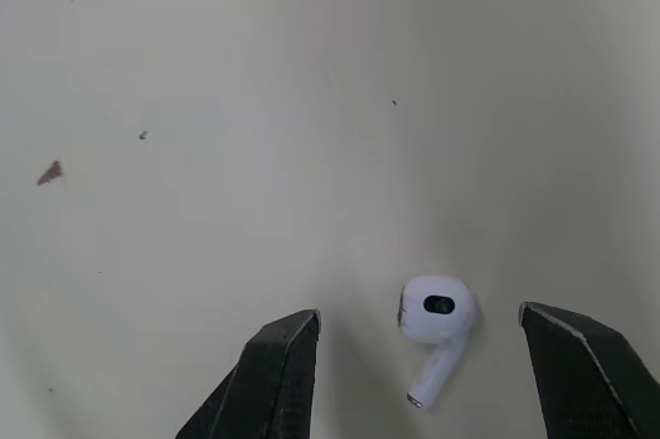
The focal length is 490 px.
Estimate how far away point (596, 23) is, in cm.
10.1
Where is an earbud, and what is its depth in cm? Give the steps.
Location: (437, 303)
Endpoints: (436, 276), (436, 398)
Apparent size = 398 - 276 = 122 px
Physical size ≈ 2.7 cm
Distance = focal length × physical size / apparent size = 490 × 2.7 / 122 = 10.8 cm
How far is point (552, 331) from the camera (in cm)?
9.0
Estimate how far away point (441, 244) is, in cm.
10.7
